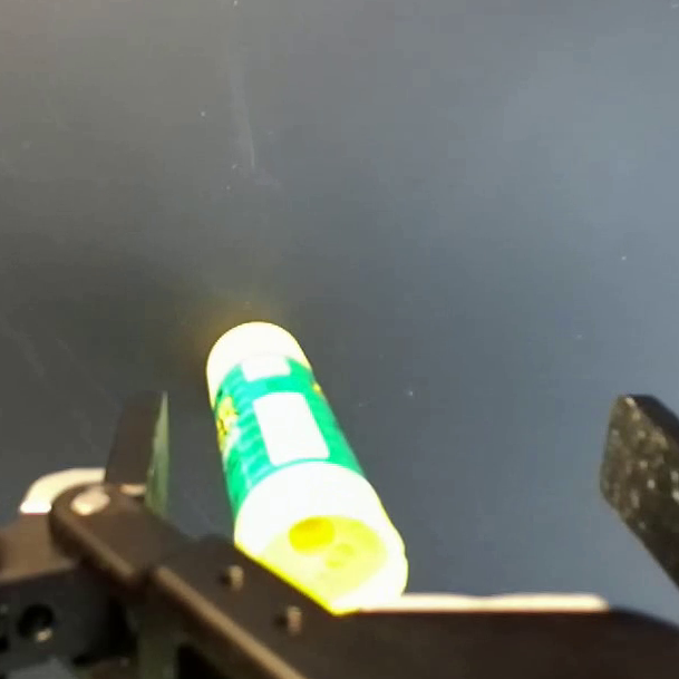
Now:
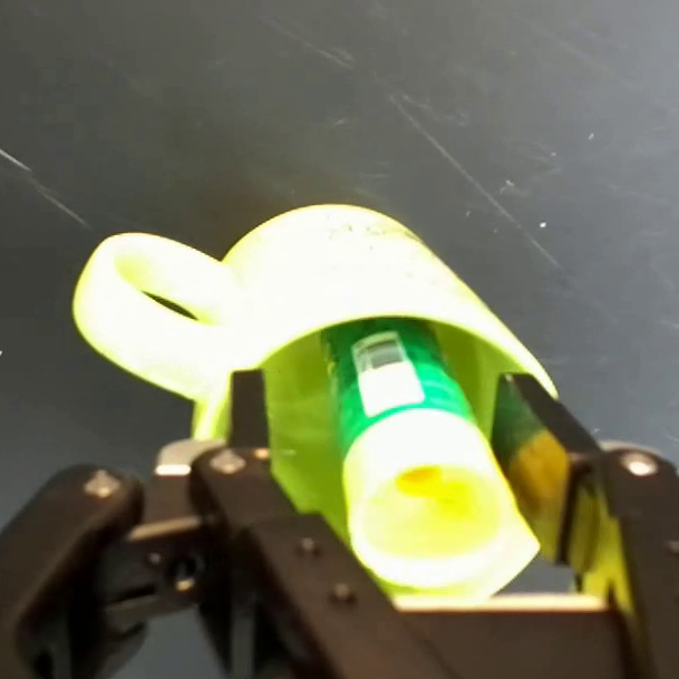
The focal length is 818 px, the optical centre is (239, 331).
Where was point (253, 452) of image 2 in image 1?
on the gripper
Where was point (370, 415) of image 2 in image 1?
moved
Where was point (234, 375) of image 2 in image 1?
moved
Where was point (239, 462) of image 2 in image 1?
on the gripper
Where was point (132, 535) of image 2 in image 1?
on the gripper
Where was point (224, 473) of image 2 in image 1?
on the gripper
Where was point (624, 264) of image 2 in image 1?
out of view
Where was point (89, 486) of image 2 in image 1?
on the gripper
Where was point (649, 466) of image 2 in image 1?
on the gripper
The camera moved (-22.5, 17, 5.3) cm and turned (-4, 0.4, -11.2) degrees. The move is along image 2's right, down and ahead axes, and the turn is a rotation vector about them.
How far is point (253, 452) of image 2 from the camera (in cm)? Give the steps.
In image 1: it moves with the camera, so can't triangulate
Depth by eye ≈ 13.2 cm
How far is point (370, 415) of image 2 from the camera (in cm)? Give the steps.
In image 1: it moved, so can't triangulate
Depth by eye ≈ 16.3 cm
